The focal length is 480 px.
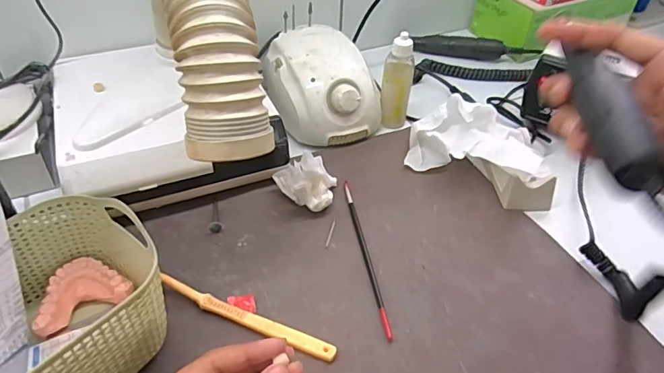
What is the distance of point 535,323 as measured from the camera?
1.209 feet

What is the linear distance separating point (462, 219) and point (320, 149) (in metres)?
0.164

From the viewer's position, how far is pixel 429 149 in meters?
0.508

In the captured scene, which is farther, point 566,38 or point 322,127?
point 322,127

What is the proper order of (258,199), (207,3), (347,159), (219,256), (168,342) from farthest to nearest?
(347,159)
(258,199)
(219,256)
(168,342)
(207,3)

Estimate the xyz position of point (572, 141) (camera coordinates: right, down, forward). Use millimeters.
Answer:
(127, -24, 255)

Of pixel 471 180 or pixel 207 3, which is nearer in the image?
pixel 207 3

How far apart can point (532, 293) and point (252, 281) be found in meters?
0.225

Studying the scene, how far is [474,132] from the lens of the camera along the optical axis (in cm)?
46.6

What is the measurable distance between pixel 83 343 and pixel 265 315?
134 mm

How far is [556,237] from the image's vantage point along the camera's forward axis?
435 millimetres

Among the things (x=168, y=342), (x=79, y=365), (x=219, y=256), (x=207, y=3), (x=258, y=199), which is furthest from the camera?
(x=258, y=199)

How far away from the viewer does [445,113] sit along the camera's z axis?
487mm

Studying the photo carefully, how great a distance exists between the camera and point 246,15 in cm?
33.0

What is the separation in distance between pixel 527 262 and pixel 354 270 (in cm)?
15.0

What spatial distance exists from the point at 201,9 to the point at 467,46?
457 millimetres

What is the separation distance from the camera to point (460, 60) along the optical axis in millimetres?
659

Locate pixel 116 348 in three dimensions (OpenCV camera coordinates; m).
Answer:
(-0.128, 0.096, 0.289)

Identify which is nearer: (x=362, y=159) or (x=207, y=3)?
(x=207, y=3)

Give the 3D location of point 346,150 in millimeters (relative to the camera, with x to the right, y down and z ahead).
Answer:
(15, -38, 513)

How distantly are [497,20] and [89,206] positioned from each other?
593 millimetres

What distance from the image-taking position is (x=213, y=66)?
313 millimetres

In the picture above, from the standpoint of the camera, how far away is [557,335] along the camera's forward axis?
1.184 ft
